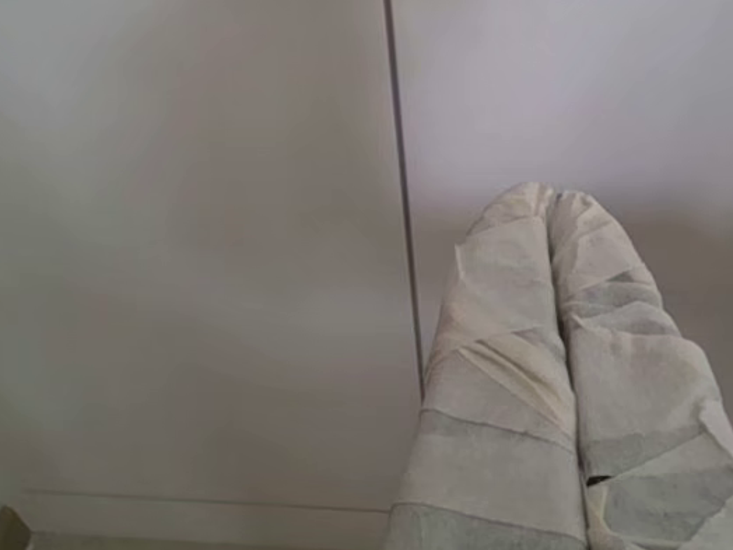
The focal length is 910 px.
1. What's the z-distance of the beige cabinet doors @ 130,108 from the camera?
591 millimetres
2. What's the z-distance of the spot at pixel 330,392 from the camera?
804 millimetres
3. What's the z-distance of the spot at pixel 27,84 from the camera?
588 millimetres
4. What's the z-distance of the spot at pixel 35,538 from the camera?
1094 millimetres
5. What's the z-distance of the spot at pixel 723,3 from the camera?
477 millimetres
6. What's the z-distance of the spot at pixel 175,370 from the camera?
806 millimetres
